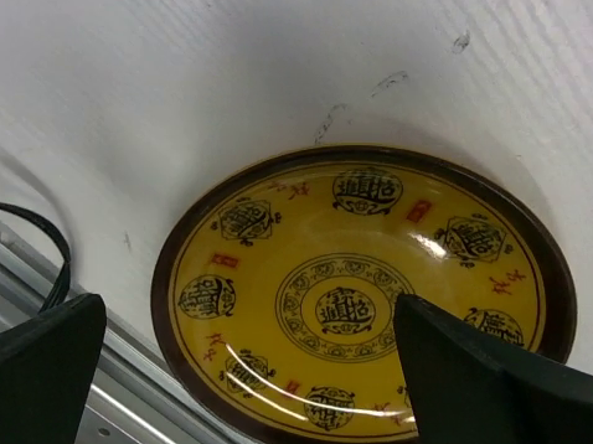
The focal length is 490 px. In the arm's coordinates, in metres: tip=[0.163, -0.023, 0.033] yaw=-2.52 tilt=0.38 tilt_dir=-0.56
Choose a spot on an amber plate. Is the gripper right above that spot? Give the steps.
Amber plate: pixel (283, 272)
Going straight down, the gripper lands at: (263, 251)
Gap right in the picture ≈ 0.007 m
Gap up in the picture ≈ -0.009 m
Picture right, in the arm's axes = (cos(yaw), sin(yaw)) = (cos(-2.52), sin(-2.52)) = (-0.813, -0.582)
Picture up, in the arm's axes = (-sin(yaw), cos(yaw)) = (0.582, -0.813)
Move = gap right · picture right + gap up · picture up = 0.007 · (-0.813, -0.582) + (-0.009) · (0.582, -0.813) = (-0.011, 0.003) m
Target = tip + move = (0.163, -0.023) + (-0.011, 0.003) = (0.152, -0.020) m
Distance to move = √((-0.011)² + 0.003²) = 0.011 m
Lined up (within 0.02 m)? 0.011 < 0.02, so yes
